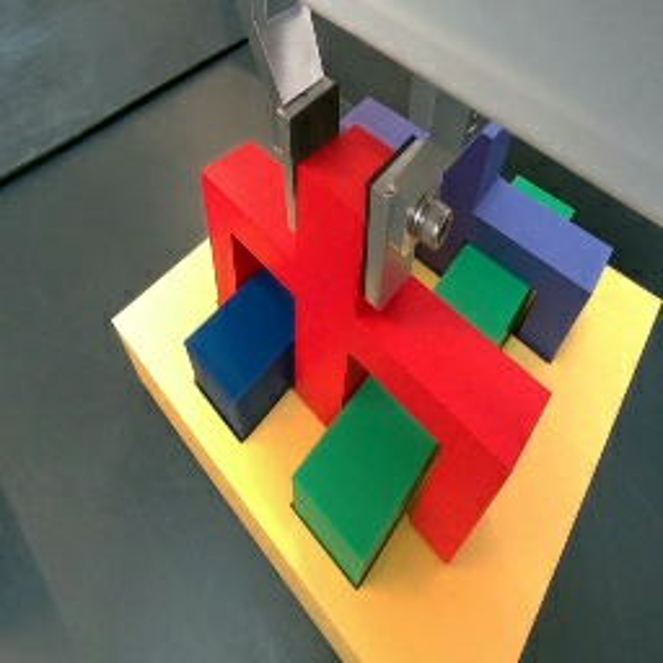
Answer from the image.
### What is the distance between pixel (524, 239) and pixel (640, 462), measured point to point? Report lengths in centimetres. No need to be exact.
~15 cm

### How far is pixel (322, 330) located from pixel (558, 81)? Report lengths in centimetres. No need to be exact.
~12 cm

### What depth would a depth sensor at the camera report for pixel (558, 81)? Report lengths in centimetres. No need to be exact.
~6 cm

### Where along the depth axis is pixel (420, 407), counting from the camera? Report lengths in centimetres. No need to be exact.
~14 cm

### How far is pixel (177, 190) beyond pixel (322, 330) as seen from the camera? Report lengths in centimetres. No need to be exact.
~19 cm

